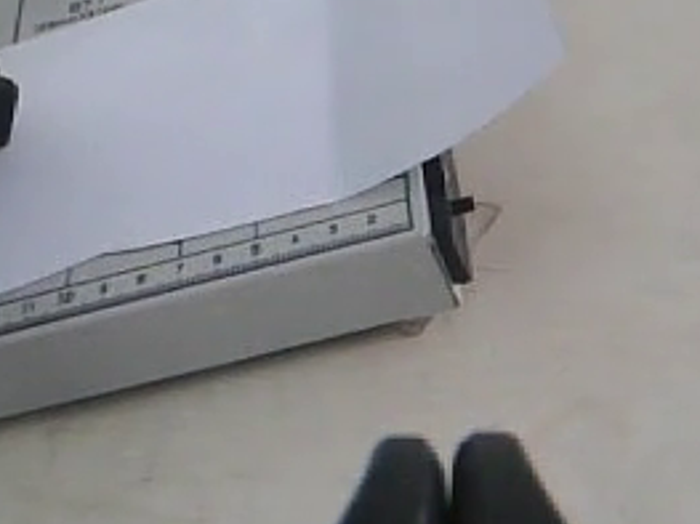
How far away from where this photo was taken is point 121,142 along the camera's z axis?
14.42 inches

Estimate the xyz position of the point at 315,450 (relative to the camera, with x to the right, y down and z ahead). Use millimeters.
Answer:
(-8, 47, 333)

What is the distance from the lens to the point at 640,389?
1.027ft

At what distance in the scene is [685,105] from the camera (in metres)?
0.360

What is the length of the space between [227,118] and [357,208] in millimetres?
56

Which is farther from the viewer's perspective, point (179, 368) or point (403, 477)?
point (179, 368)

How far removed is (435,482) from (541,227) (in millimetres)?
248

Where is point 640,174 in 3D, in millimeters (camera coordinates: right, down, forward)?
(78, -24, 350)

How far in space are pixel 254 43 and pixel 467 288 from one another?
0.095 meters

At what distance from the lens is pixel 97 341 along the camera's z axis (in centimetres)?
33.9

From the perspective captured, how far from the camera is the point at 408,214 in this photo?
1.043 ft

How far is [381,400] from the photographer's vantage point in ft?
1.100

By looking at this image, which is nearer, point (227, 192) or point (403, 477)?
point (403, 477)

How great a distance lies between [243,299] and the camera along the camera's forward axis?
0.328 metres

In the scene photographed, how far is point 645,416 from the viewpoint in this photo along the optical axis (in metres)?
0.309

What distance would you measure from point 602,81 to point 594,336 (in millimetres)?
87

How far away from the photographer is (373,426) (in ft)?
1.087

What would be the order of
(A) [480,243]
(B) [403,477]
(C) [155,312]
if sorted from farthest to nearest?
(A) [480,243] > (C) [155,312] > (B) [403,477]

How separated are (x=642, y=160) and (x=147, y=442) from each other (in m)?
0.151

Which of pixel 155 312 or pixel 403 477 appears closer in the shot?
pixel 403 477

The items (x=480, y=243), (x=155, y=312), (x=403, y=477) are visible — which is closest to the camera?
(x=403, y=477)

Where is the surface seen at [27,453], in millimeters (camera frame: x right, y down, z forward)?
(-85, 50, 362)

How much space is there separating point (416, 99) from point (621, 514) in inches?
4.45
